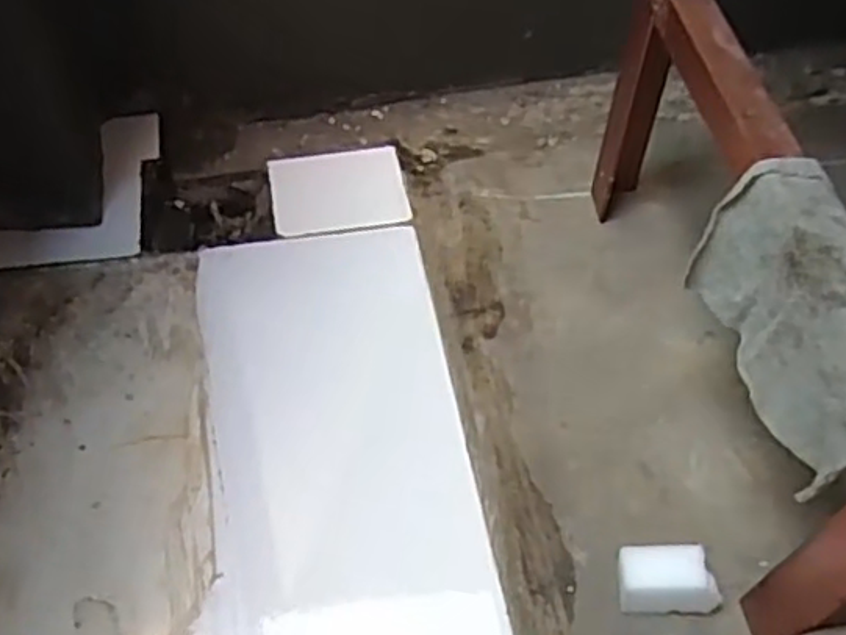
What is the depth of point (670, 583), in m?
0.54
